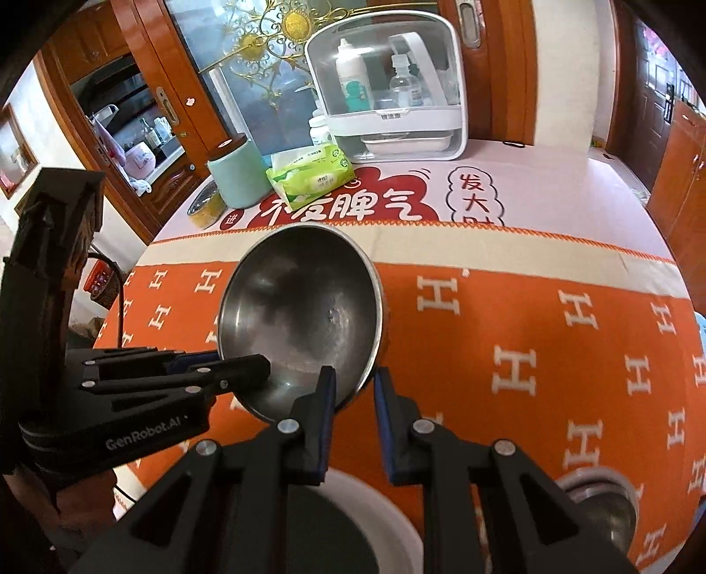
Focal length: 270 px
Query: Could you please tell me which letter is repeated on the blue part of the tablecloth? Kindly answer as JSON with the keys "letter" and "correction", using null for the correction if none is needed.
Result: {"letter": "H", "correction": "The part of the tablecloth with the repeated letter is orange, not blue."}
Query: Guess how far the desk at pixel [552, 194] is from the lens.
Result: 33.1 centimeters
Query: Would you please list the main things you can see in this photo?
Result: I can see a black gripper, metal bowls, a patterned tablecloth, a green pack of tissues or wipes, a mint green canister, a roll of tape, a clear-fronted white storage box with bottles inside, and wooden doors.
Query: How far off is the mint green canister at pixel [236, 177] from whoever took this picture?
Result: 43.1 centimeters
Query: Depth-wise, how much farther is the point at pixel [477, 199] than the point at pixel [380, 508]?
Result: 18.9 centimeters
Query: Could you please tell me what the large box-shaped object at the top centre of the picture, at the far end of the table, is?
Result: It is a white storage box with a clear front, holding bottles and other items.
